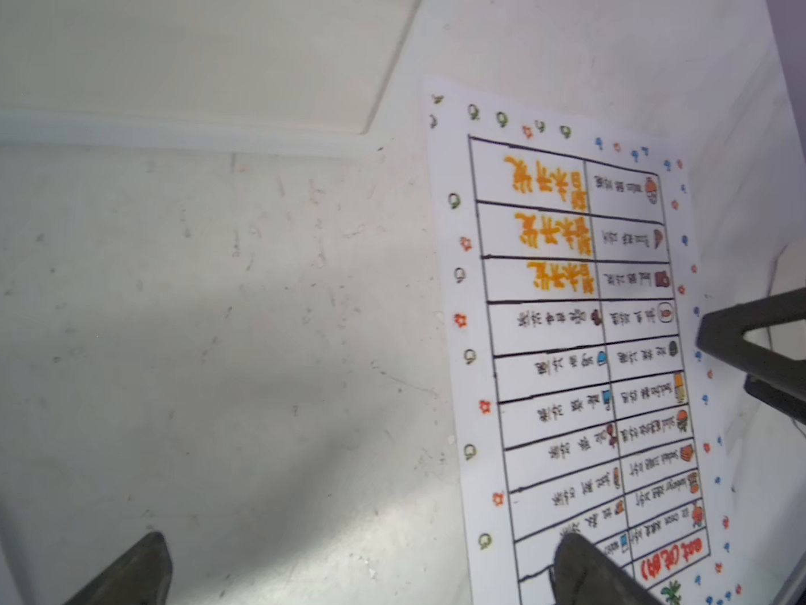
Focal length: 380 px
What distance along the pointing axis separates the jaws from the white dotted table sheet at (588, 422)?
9.5 centimeters.
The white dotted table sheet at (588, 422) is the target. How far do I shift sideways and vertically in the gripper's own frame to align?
11.3 centimeters to the right and 3.7 centimeters down.
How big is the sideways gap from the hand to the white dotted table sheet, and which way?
11.3 centimeters to the right.
